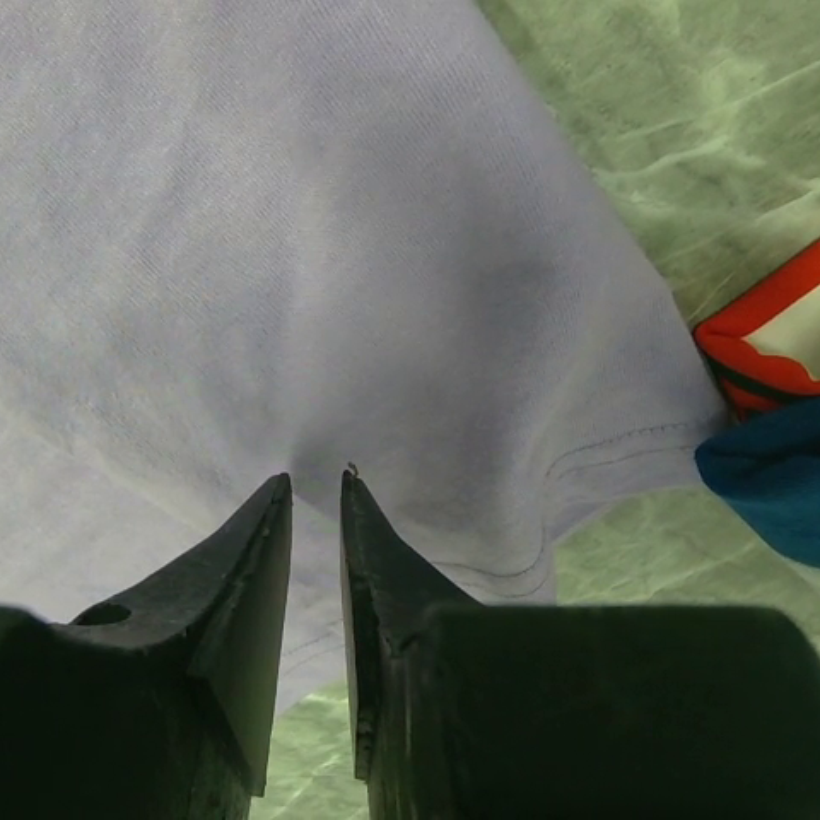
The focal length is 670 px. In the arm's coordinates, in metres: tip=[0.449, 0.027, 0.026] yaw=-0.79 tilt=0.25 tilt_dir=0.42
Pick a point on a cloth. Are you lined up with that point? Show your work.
Cloth: pixel (125, 260)
Spot straight below the gripper: (311, 453)
Error right in the image ≈ -0.033 m
Error up in the image ≈ 0.051 m
Image right, in the arm's axes = (cos(yaw), sin(yaw)) = (cos(-0.79), sin(-0.79)) = (0.704, -0.710)
Image up, in the arm's axes = (-sin(yaw), cos(yaw)) = (0.710, 0.704)
Move = error right · image right + error up · image up = -0.033 · (0.704, -0.710) + 0.051 · (0.710, 0.704) = (0.013, 0.059) m
New position = tip + move = (0.449, 0.027) + (0.013, 0.059) = (0.462, 0.086) m
Distance to move = √(0.013² + 0.059²) = 0.060 m
Lined up (within 0.02 m)? 0.060 ≥ 0.02, so no
